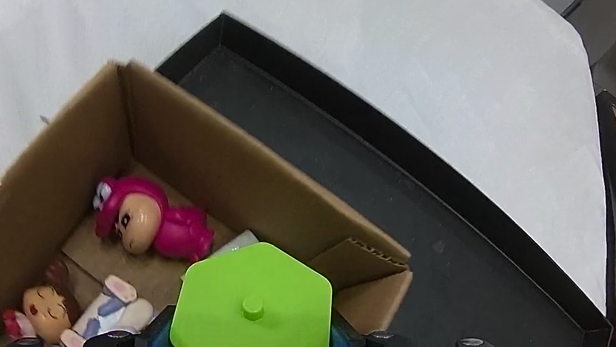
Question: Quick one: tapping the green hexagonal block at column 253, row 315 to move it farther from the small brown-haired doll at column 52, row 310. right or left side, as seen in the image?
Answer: left

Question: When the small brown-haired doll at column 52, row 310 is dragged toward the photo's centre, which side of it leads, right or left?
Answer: right

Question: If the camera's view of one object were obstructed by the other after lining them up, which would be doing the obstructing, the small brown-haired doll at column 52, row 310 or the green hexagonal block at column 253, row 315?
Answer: the green hexagonal block

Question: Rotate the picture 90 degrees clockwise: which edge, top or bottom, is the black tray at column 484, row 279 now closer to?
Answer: bottom

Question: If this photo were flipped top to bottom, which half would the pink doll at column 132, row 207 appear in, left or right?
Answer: left

